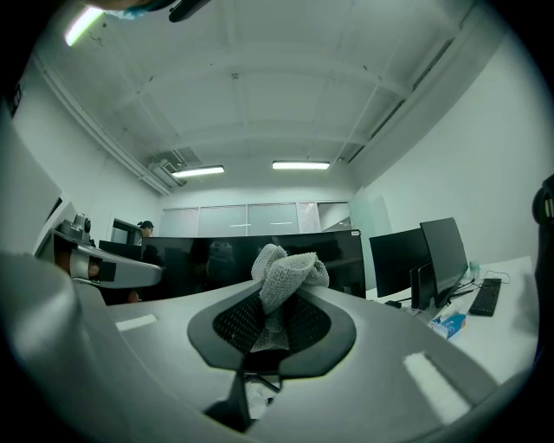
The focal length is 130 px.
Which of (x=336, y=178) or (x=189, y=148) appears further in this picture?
(x=336, y=178)

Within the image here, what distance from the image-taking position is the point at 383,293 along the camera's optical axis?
0.57 metres

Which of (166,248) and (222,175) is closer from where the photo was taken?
(166,248)

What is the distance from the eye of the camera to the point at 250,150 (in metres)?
3.01

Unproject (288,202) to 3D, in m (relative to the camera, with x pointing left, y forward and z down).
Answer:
(-0.268, 3.058, -0.321)

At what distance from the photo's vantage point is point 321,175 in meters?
3.35

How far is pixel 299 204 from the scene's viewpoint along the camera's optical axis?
3.06 m

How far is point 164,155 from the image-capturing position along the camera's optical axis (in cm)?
250.5

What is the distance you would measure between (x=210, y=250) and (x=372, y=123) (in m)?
3.62

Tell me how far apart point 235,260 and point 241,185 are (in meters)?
3.07

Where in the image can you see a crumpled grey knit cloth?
[287,271]

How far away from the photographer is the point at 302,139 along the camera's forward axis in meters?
2.77

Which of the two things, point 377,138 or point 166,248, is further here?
point 377,138

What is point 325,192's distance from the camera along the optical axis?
125.93 inches

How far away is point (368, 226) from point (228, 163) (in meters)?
3.74

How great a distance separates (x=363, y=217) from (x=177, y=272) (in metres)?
3.13

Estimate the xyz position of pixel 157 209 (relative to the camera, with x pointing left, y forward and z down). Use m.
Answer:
(3.281, 2.821, -0.156)

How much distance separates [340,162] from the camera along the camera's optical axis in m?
3.53
